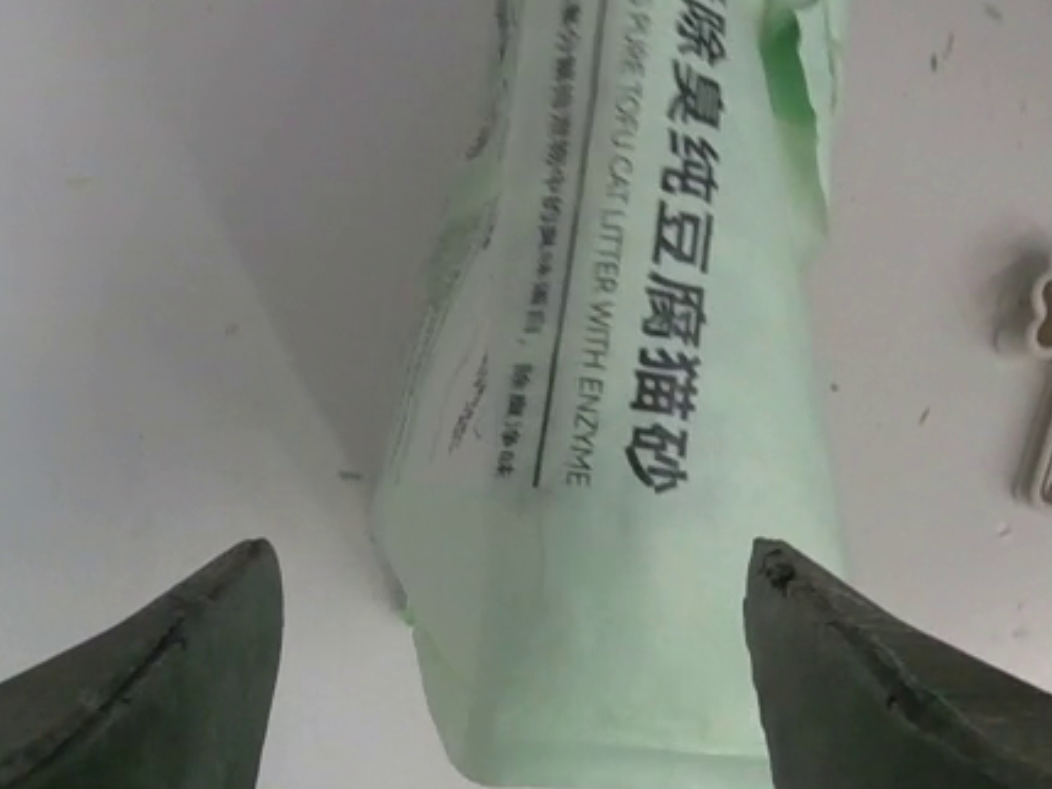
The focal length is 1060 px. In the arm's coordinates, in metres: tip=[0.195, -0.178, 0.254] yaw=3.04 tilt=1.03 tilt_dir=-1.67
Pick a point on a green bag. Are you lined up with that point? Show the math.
Green bag: at (606, 449)
Where the gripper would land if lowered straight down: (513, 569)
Gap right in the image: about 0.017 m
Gap up in the image: about 0.022 m
Image right, in the arm's axes = (cos(yaw), sin(yaw)) = (cos(3.04), sin(3.04)) = (-0.995, 0.101)
Image up, in the arm's axes = (-sin(yaw), cos(yaw)) = (-0.101, -0.995)
Move = gap right * image right + gap up * image up = 0.017 * (-0.995, 0.101) + 0.022 * (-0.101, -0.995) = (-0.019, -0.020) m
Target = tip + move = (0.195, -0.178) + (-0.019, -0.020) = (0.176, -0.198) m
Length of the move = sqrt((-0.019)^2 + (-0.020)^2) = 0.028 m
Lined up (within 0.02 m)? 0.028 >= 0.02, so no
